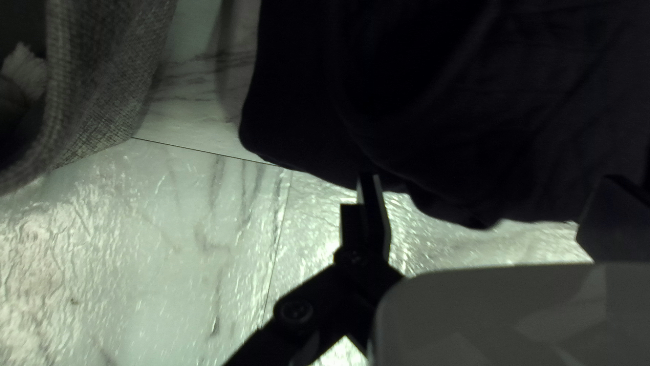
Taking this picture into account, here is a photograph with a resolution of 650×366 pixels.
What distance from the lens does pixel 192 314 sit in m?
0.229

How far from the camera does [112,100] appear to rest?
0.181m

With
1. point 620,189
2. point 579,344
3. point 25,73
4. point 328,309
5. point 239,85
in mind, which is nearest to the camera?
point 579,344

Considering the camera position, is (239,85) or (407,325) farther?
(239,85)

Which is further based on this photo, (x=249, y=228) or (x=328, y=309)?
(x=249, y=228)

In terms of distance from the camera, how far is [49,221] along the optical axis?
19.9 centimetres

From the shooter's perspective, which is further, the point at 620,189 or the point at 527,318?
the point at 620,189

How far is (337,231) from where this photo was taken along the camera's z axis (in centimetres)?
25.3

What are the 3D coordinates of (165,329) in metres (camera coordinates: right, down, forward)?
(-0.100, 0.085, 0.225)

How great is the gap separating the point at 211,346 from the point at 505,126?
216 millimetres

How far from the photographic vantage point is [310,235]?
0.810ft

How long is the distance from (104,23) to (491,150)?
0.532 ft

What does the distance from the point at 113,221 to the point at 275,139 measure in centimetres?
10.5

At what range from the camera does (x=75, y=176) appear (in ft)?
0.657

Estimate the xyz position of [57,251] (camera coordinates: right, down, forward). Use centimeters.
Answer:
(-14.9, 3.3, 20.2)

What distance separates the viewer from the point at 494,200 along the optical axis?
172 mm

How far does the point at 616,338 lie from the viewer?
2.47 inches

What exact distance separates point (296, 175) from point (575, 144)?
0.154 meters

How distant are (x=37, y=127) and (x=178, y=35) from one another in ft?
0.400

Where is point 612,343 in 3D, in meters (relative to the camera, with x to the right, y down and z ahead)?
(0.048, 0.026, 0.062)

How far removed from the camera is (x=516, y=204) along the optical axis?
0.579ft

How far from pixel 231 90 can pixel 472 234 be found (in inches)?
8.19

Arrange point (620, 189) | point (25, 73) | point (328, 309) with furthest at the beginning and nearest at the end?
point (25, 73), point (620, 189), point (328, 309)
